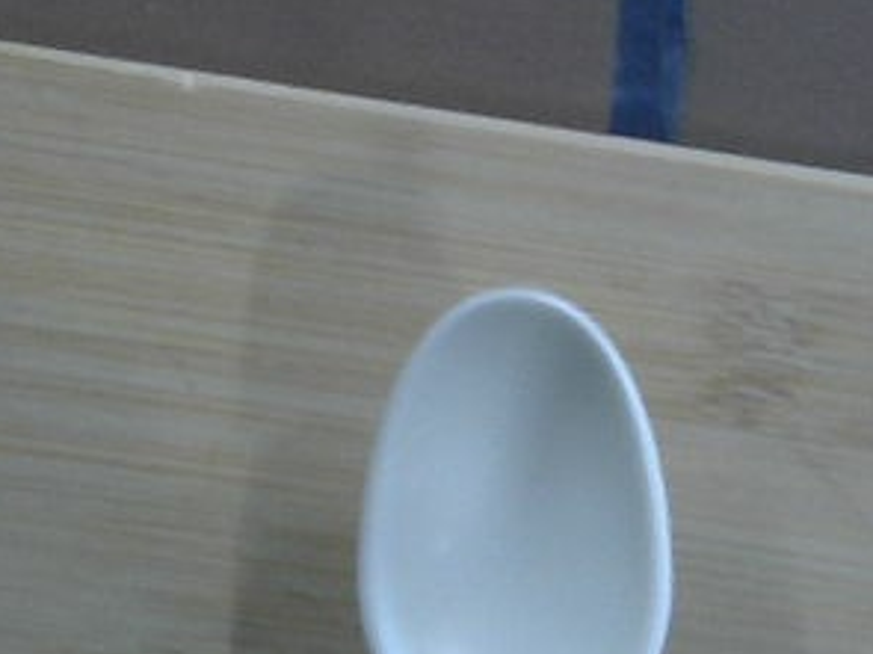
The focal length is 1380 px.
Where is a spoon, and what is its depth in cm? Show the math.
Location: (513, 540)
Edge pixels: (368, 637), (664, 637)
Size in the image = 664 - 368 = 296 px
Physical size ≈ 3.3 cm
Depth = focal length × physical size / size in the image = 1380 × 3.3 / 296 = 15.4 cm
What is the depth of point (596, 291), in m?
0.18
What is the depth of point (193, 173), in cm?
17.6
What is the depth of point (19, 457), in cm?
17.6
